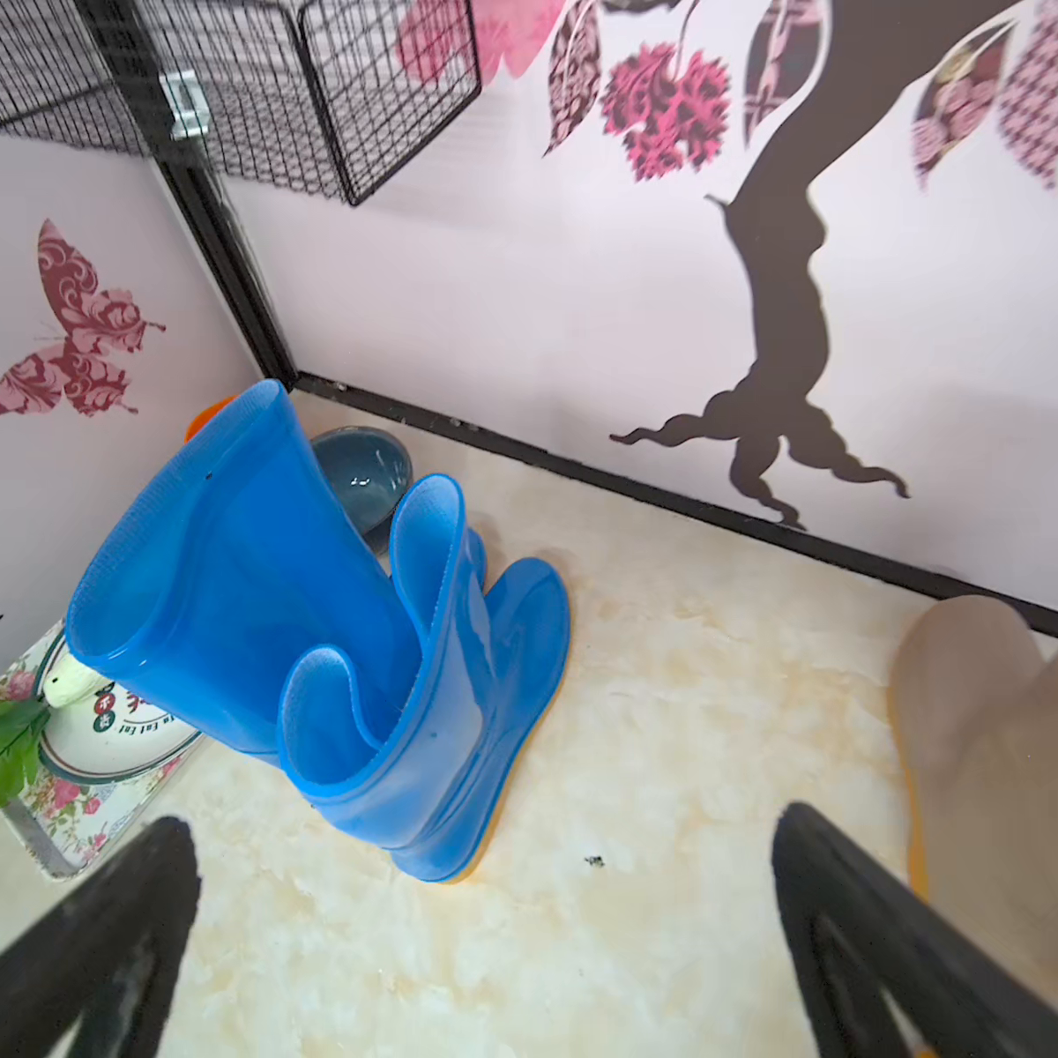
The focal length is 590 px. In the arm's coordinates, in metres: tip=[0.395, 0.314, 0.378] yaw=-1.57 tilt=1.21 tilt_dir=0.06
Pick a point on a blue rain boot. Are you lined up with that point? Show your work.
Blue rain boot: at (232, 575)
Spot straight below the gripper: (570, 1029)
Error right in the image ≈ -0.144 m
Error up in the image ≈ 0.147 m
Image right, in the arm's axes = (cos(yaw), sin(yaw)) = (cos(-1.57), sin(-1.57)) = (0.001, -1.000)
Image up, in the arm's axes = (-sin(yaw), cos(yaw)) = (1.000, 0.001)
Move = error right * image right + error up * image up = -0.144 * (0.001, -1.000) + 0.147 * (1.000, 0.001) = (0.147, 0.144) m
Target = tip + move = (0.395, 0.314) + (0.147, 0.144) = (0.542, 0.458) m
Distance to move = sqrt(0.147^2 + 0.144^2) = 0.206 m
Lined up (within 0.02 m)? 0.206 >= 0.02, so no
